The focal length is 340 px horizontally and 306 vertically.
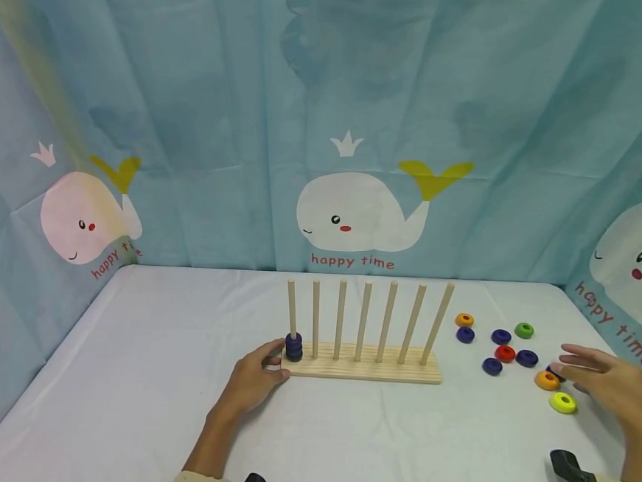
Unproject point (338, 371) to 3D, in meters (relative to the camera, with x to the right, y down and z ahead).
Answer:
(0.028, 0.244, 0.589)

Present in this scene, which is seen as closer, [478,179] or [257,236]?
[478,179]

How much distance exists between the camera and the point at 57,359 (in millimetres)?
566

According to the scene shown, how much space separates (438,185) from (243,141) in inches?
14.20

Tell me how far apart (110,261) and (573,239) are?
991mm

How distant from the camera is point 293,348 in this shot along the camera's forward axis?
57.4cm

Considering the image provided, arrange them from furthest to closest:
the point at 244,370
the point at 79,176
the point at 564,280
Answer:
the point at 564,280, the point at 79,176, the point at 244,370

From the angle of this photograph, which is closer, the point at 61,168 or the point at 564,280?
the point at 61,168

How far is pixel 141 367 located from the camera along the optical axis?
0.57 metres

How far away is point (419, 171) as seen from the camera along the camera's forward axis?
0.63 metres

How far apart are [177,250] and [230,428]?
1.510 feet

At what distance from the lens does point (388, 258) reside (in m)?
0.78

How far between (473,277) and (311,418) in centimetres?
50.4

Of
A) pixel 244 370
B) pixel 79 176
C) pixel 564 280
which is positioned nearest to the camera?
pixel 244 370

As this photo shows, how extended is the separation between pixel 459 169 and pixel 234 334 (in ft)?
1.73

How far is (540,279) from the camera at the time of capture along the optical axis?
83.1 centimetres

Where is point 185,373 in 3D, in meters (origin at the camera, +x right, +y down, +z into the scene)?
(-0.237, 0.260, 0.574)

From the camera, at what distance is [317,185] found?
2.169 ft

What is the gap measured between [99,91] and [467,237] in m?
0.74

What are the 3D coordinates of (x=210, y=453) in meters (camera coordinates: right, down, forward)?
(-0.136, 0.291, 0.407)

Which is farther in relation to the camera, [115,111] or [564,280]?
[564,280]

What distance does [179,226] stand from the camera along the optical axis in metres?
0.72

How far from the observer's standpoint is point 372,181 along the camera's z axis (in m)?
0.65
